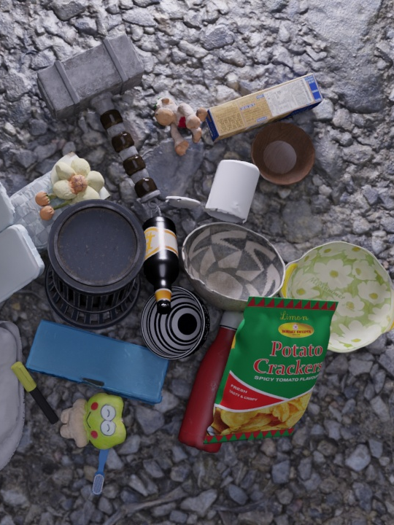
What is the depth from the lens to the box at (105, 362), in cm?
113.2
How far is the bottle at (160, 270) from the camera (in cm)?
110.4
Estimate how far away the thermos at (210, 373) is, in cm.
112.5
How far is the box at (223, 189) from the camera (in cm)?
116.4
